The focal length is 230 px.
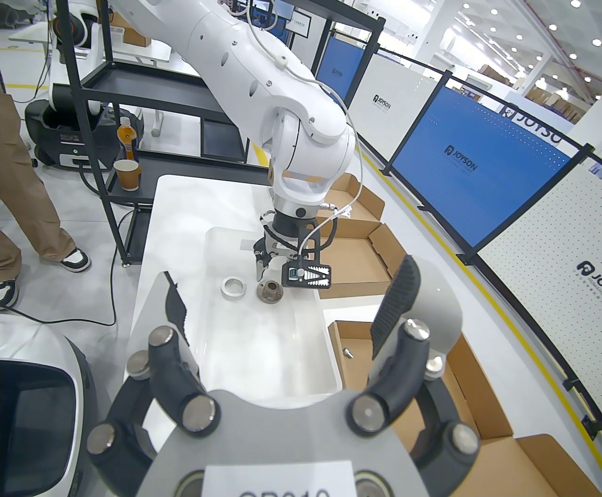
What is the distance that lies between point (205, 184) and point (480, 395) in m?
0.787

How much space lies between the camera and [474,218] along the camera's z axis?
1811mm

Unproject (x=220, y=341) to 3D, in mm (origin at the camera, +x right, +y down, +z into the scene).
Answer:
(-114, 161, 374)

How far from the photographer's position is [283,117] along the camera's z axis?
0.886 feet

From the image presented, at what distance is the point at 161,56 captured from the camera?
1.388m

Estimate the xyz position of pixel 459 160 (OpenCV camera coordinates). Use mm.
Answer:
(1502, -734, 1915)

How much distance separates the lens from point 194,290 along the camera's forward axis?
0.418 m

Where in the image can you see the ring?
[233,286]

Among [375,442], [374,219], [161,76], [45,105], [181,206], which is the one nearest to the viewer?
[375,442]

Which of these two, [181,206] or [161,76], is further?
[161,76]

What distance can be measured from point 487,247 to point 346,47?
9.891 ft

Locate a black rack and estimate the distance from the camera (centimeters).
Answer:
(94,94), 54.4 centimeters

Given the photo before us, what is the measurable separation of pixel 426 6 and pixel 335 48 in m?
1.498

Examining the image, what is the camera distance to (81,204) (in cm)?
110.7

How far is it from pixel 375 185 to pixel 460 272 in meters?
1.080

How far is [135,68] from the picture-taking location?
0.760 meters

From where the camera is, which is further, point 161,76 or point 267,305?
point 161,76

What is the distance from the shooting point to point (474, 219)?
5.940 feet

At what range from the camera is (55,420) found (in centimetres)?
44.3
